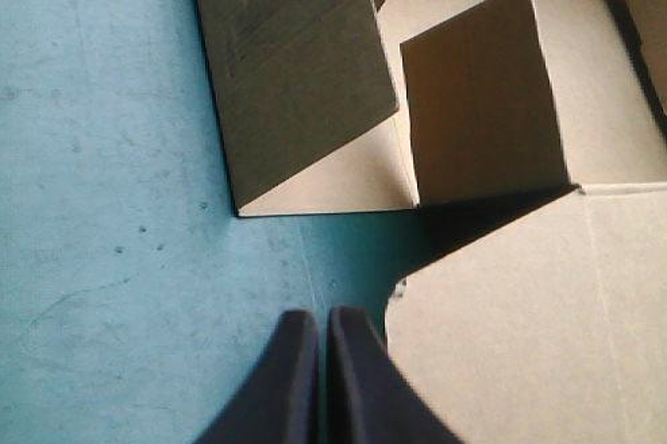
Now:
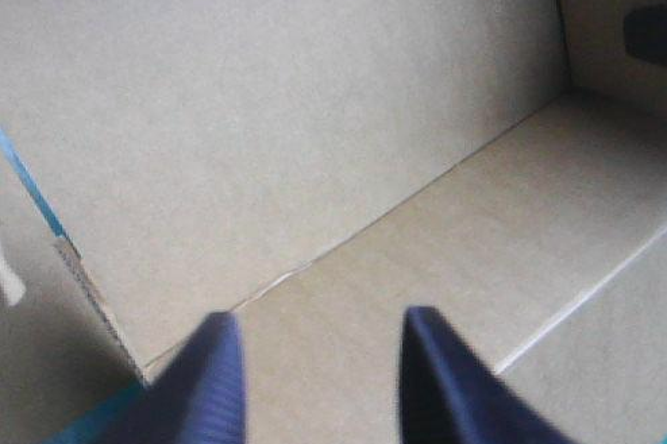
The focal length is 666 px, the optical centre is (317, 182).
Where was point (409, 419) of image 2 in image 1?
on the gripper
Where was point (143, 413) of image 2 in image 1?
on the gripper
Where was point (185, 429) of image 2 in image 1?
on the gripper
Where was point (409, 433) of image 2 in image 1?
on the gripper
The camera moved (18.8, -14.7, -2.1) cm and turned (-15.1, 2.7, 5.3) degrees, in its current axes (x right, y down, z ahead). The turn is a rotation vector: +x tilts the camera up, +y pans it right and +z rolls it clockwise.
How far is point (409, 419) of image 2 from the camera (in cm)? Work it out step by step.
Same point in image 1: it moves with the camera, so can't triangulate
Depth by eye ≈ 10.7 cm
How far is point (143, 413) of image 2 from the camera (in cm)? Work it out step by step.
Same point in image 1: it moves with the camera, so can't triangulate
Depth by eye ≈ 8.3 cm
